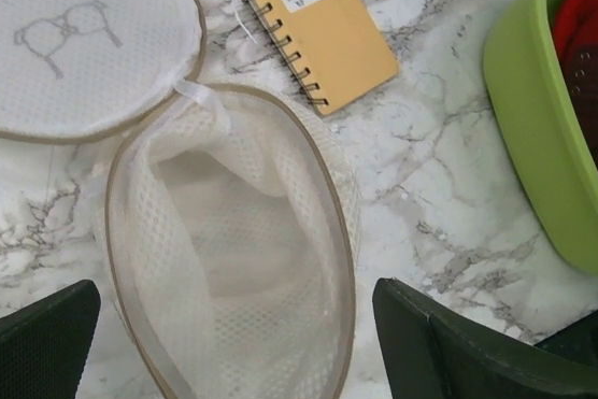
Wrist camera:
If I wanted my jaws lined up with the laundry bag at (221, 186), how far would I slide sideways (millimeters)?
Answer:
Left: 16 millimeters.
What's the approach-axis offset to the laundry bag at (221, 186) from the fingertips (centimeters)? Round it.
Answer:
14 centimeters.
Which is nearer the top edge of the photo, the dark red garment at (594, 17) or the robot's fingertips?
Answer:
The dark red garment at (594, 17).
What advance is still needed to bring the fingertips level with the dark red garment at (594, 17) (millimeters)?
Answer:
264 millimeters.
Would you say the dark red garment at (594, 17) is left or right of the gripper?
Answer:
Right.
